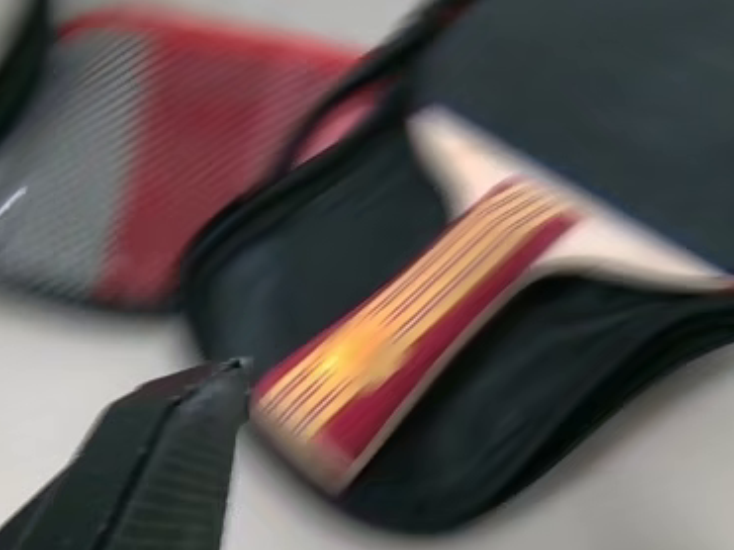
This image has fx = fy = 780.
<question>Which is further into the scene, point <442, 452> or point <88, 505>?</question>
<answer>point <442, 452></answer>
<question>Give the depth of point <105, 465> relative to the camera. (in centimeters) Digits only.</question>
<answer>7.2</answer>
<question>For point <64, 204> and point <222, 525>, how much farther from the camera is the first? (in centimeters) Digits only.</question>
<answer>15.9</answer>
